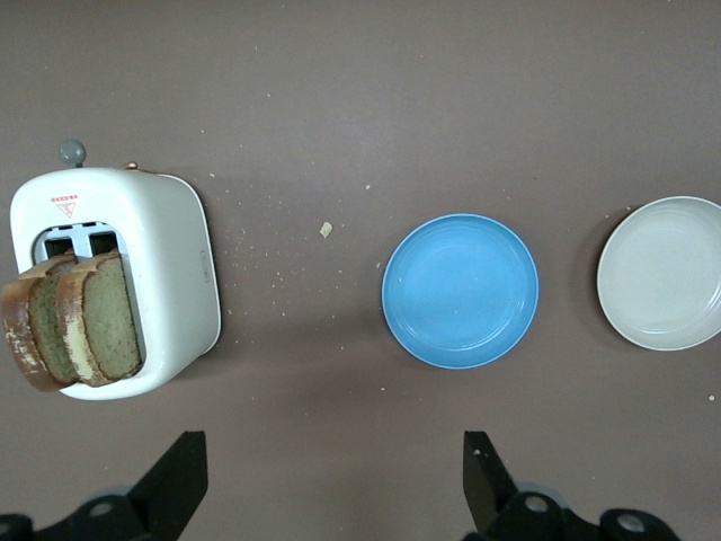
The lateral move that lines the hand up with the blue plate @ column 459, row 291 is 133 millimeters to the right.
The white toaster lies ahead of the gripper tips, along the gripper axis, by 270 millimeters.
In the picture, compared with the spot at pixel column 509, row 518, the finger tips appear higher.
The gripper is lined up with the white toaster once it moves 184 millimeters to the left and 43 millimeters up.
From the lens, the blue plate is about 568 millimeters away.
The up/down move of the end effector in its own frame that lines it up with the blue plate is 6 millimeters up.
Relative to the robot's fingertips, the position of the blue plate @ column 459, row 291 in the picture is higher.
